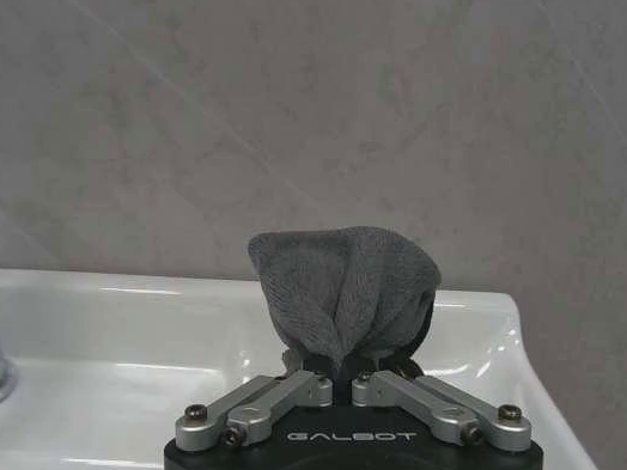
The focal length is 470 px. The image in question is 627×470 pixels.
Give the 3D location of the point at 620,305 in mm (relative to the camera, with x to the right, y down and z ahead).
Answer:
(262, 60, 391)

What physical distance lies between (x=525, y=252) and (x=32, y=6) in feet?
1.27

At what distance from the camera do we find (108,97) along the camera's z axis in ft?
1.03

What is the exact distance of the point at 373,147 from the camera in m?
0.33

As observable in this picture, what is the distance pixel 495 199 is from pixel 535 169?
0.113ft

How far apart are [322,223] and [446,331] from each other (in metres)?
0.13

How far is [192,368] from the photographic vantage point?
14.16 inches

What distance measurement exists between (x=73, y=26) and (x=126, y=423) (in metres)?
0.27

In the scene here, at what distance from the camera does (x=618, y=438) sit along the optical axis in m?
0.45

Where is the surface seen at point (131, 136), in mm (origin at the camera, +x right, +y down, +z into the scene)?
(-128, -68, 325)

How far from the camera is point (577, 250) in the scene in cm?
37.0

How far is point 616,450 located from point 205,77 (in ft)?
1.69

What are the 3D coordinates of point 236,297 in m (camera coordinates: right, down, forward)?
(-0.059, 0.048, 0.352)

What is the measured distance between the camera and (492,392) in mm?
318

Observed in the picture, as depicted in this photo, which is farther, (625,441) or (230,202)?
(625,441)

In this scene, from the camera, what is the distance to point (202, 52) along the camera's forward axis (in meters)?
0.31

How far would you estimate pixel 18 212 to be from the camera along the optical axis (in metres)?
0.34

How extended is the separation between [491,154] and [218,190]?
20.0cm

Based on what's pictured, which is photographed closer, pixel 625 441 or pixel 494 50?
pixel 494 50

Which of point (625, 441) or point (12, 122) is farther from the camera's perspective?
point (625, 441)

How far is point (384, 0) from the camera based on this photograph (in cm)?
29.7
